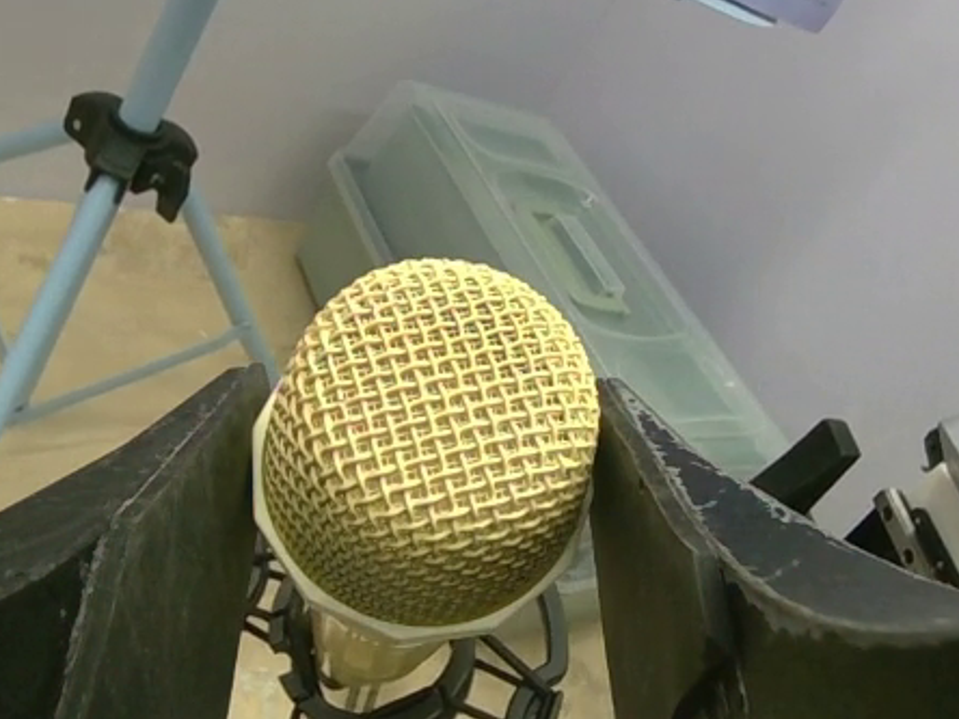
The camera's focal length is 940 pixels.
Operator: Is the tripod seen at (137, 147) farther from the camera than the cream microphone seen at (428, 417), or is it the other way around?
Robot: the tripod
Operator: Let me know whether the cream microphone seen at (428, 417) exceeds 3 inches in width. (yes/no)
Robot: no
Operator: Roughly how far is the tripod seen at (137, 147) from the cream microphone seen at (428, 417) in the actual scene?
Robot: 359 millimeters
